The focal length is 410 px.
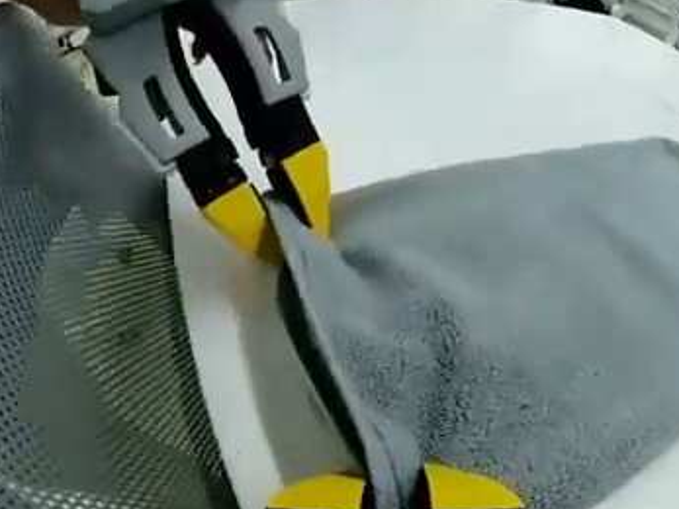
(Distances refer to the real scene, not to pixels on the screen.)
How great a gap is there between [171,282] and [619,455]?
0.213 m

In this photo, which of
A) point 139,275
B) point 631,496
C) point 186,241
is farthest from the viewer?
point 186,241

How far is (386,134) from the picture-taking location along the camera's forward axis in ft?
0.935

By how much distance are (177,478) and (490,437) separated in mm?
113

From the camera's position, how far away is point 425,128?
29.1 centimetres

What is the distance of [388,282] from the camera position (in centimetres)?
16.9

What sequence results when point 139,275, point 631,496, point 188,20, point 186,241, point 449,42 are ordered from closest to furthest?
point 631,496
point 188,20
point 139,275
point 186,241
point 449,42

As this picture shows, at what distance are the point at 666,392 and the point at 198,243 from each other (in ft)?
0.779

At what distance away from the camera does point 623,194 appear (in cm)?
22.2

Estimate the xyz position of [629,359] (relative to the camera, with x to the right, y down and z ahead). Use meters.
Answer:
(0.123, 0.043, 0.141)

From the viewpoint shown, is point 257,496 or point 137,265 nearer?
point 257,496

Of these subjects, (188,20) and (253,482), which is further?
(188,20)

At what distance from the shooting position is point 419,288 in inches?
6.48

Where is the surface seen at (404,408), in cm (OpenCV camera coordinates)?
(2.1, 5.0, 12.7)

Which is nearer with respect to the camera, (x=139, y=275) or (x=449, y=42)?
(x=139, y=275)

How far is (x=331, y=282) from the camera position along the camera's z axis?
167 millimetres

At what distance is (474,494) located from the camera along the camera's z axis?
8.3cm

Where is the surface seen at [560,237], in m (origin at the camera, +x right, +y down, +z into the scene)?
(0.114, -0.010, 0.193)

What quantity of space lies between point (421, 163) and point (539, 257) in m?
0.103

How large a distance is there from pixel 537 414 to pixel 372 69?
347 millimetres

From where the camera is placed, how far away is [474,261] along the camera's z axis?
18.1 cm

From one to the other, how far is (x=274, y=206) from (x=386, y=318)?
0.066 meters

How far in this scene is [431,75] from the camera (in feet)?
1.208
